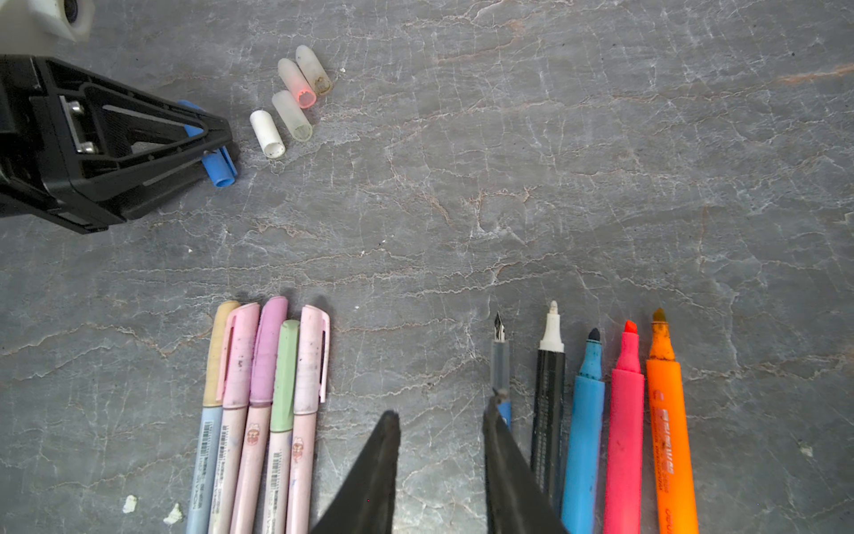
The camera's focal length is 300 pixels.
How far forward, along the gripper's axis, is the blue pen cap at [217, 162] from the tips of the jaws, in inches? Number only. 5.8
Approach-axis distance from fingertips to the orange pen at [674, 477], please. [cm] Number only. 2.5
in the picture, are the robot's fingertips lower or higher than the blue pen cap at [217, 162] lower
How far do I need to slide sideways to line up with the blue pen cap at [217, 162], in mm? left: 149
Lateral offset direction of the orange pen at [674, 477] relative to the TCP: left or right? right
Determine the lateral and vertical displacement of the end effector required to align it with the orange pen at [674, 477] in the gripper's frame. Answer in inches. right: 4.5; down: 2.6
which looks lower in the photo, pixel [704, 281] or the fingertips the fingertips
